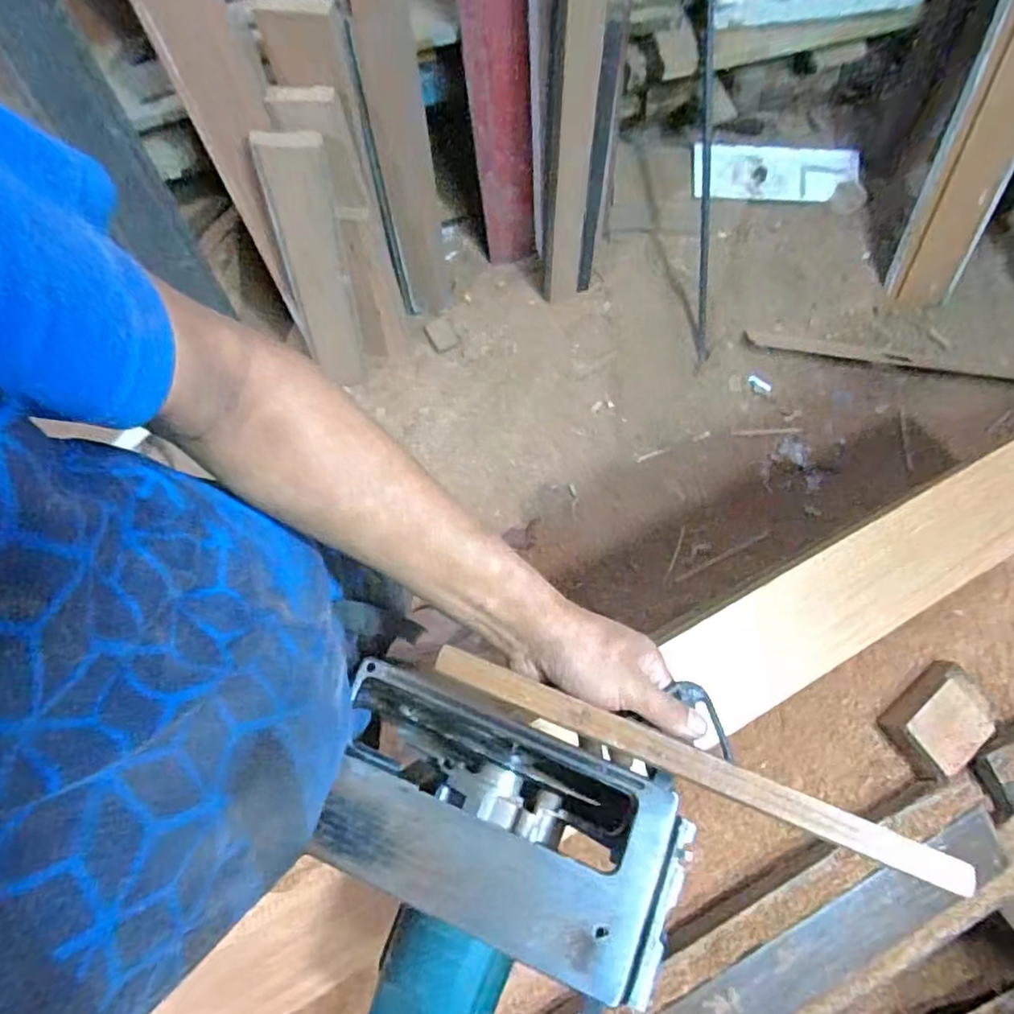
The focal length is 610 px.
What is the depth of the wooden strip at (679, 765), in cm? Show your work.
Endpoints: (438, 657), (974, 884)
True size ≈ 34.5 cm
Size in pixels = √((974 − 438)² + (884 − 657)²) = 582 px
Distance = focal length × true size ÷ size in pixels = 610 × 34.5 ÷ 582 = 36.2 cm
